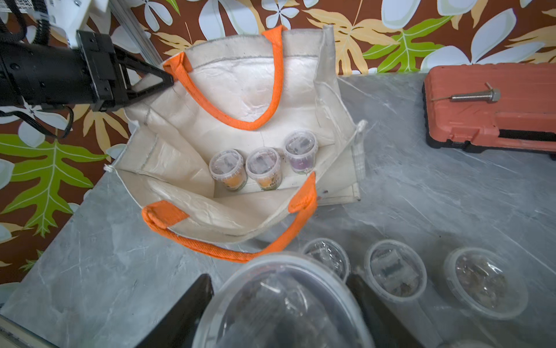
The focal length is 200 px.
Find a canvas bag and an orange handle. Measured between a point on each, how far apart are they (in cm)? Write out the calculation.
Canvas bag: pixel (263, 79), depth ≈ 31.4 cm
Orange handle: pixel (178, 65), depth ≈ 29.3 cm
Offset in the image plane ≈ 12.7 cm
Depth offset = 31.4 − 29.3 = 2.1 cm
Straight-line distance = √(offset in the image plane² + depth offset²) = √(12.7² + 2.1²) = 12.9 cm
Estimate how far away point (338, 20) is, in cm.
50.1
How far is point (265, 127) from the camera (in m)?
0.407
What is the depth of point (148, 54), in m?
0.688
